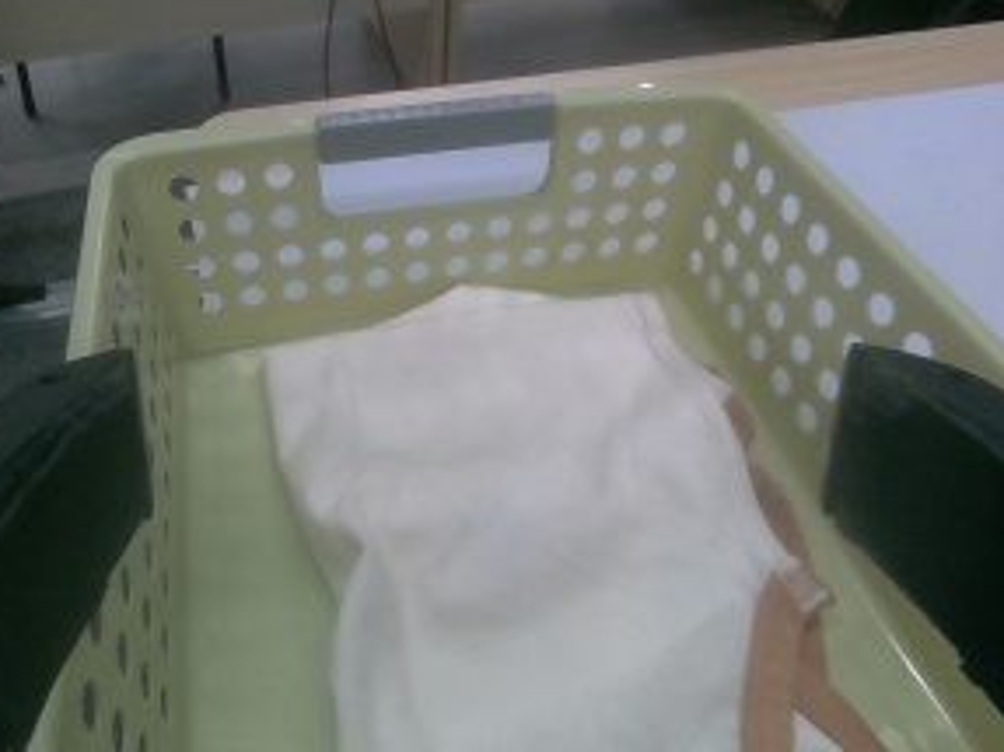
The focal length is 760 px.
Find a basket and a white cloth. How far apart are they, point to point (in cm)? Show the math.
Basket: at (641, 187), depth ≈ 27.3 cm
White cloth: at (547, 550), depth ≈ 21.1 cm
Gap in the image plane ≈ 12.2 cm
Depth gap = 27.3 − 21.1 = 6.2 cm
Straight-line distance = √(gap in the image plane² + depth gap²) = √(12.2² + 6.2²) = 13.7 cm
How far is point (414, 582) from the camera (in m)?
0.204
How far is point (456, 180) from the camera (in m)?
0.257
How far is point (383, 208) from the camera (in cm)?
25.8
